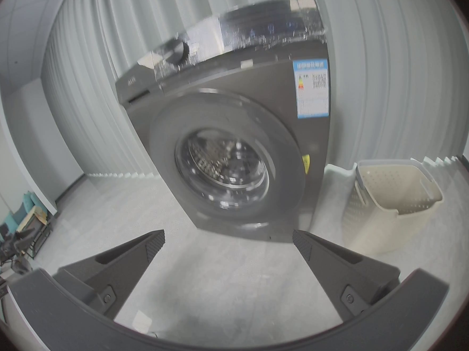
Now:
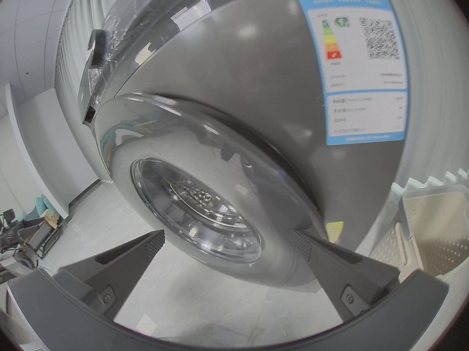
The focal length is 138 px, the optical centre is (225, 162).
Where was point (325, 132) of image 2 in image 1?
[297, 112]
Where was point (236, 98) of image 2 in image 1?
[263, 98]
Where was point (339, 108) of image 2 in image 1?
[301, 104]
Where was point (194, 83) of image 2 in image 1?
[246, 89]
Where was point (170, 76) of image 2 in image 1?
[233, 84]
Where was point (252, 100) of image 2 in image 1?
[270, 100]
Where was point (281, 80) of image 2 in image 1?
[282, 93]
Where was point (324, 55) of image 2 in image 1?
[297, 86]
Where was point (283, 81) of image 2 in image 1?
[282, 94]
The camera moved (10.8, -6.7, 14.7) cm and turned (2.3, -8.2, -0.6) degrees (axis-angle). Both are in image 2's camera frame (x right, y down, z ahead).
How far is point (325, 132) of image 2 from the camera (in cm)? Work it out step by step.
Match in image 1: (297, 112)
Lens distortion: too large to triangulate
Depth ≈ 8.8 cm
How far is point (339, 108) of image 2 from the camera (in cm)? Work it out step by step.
Match in image 1: (301, 104)
Lens distortion: too large to triangulate
Depth ≈ 7.4 cm
